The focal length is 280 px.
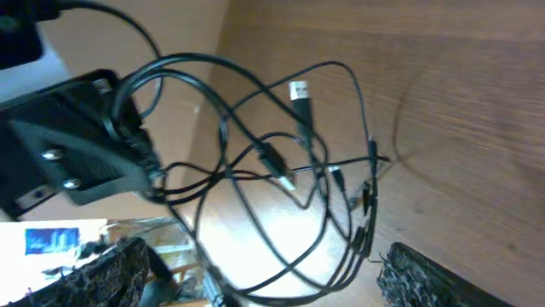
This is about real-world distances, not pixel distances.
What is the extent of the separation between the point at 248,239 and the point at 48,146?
1.639 feet

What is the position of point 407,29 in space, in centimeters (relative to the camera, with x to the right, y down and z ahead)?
(17.8, -16.0, 35.5)

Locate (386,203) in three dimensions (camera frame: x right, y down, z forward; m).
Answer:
(0.149, 0.065, 0.354)

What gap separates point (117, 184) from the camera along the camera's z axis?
147 millimetres

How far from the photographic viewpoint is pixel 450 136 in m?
0.302

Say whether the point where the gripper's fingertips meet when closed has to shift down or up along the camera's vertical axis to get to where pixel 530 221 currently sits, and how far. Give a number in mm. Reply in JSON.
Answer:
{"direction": "down", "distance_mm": 26}

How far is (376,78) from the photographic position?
38.5 centimetres

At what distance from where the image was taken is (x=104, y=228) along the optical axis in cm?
226.7

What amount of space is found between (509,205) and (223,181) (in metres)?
0.574

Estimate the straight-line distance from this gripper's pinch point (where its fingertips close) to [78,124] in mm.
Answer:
121

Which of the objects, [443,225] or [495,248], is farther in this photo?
[443,225]

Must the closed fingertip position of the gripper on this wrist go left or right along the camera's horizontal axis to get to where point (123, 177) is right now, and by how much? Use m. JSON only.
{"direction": "left", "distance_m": 0.076}

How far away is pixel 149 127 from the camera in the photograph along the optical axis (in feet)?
2.767

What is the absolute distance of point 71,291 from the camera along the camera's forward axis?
0.199ft

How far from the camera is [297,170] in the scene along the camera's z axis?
49.0 cm

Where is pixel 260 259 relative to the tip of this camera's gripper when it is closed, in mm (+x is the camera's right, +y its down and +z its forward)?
(-20, 181, 462)

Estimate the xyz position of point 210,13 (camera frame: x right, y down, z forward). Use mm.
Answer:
(-176, -413, 815)

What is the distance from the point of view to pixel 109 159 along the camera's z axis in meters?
0.137

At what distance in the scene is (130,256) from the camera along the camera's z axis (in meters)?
0.084

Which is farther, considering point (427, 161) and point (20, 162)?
point (427, 161)

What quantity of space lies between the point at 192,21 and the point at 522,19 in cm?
75.3

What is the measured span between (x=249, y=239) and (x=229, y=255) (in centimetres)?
9.7

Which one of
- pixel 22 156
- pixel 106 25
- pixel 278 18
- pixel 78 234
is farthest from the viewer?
pixel 78 234

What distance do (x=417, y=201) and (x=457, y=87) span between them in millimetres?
135

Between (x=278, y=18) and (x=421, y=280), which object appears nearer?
(x=421, y=280)

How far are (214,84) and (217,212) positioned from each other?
1.238ft

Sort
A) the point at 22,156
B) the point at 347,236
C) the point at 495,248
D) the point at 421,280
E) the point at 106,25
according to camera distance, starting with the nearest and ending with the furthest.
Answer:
1. the point at 421,280
2. the point at 22,156
3. the point at 495,248
4. the point at 347,236
5. the point at 106,25
